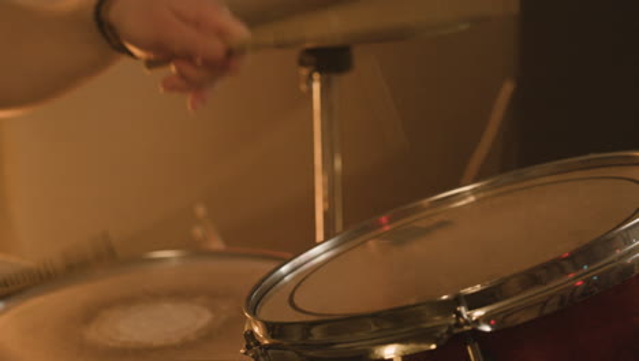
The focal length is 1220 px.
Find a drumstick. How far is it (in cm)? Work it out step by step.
Position in the image: (489, 133)
Edges: (466, 185), (512, 79)
Span in pixels = sqrt((512 - 466)^2 + (185 - 79)^2) = 116 px
True span: about 14.1 cm
Depth = focal length * true span / span in pixels = 1220 * 14.1 / 116 = 148.3 cm
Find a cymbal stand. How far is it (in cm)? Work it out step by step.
Position in the image: (325, 133)
Edges: (324, 48), (328, 238)
Span in pixels = sqrt((328 - 324)^2 + (238 - 48)^2) = 190 px
True span: about 20.3 cm
Depth = focal length * true span / span in pixels = 1220 * 20.3 / 190 = 130.3 cm
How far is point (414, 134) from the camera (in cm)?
165.8
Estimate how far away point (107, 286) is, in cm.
112.9
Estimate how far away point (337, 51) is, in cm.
119.7
